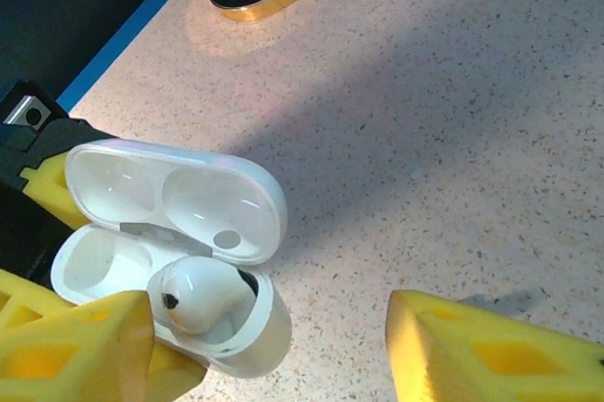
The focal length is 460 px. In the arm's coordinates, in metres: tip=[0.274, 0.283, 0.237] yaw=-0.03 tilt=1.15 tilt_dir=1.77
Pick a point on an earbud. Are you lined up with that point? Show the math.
Earbud: at (198, 292)
Where the gripper would land if lowered straight down: (268, 314)
Offset right in the picture ~ -0.009 m
Offset up in the picture ~ 0.002 m
Picture right, in the arm's axes = (cos(yaw), sin(yaw)) = (cos(-0.03), sin(-0.03)) = (1.000, -0.030)
Picture up, in the arm's axes = (-sin(yaw), cos(yaw)) = (0.030, 1.000)
Move = offset right * picture right + offset up * picture up = -0.009 * (1.000, -0.030) + 0.002 * (0.030, 1.000) = (-0.009, 0.002) m
Goal = tip + move = (0.274, 0.283) + (-0.009, 0.002) = (0.265, 0.285) m
Length of the move = sqrt((-0.009)**2 + 0.002**2) = 0.009 m
Lined up (within 0.02 m)? 0.009 < 0.02, so yes
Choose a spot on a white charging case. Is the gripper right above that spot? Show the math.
White charging case: at (162, 204)
Where the gripper would land if lowered straight down: (268, 314)
Offset right in the picture ~ -0.020 m
Offset up in the picture ~ 0.022 m
Picture right, in the arm's axes = (cos(yaw), sin(yaw)) = (cos(-0.03), sin(-0.03)) = (1.000, -0.030)
Picture up, in the arm's axes = (-sin(yaw), cos(yaw)) = (0.030, 1.000)
Move = offset right * picture right + offset up * picture up = -0.020 * (1.000, -0.030) + 0.022 * (0.030, 1.000) = (-0.019, 0.023) m
Goal = tip + move = (0.274, 0.283) + (-0.019, 0.023) = (0.255, 0.306) m
Length of the move = sqrt((-0.019)**2 + 0.023**2) = 0.030 m
Lined up (within 0.02 m)? 0.030 >= 0.02, so no
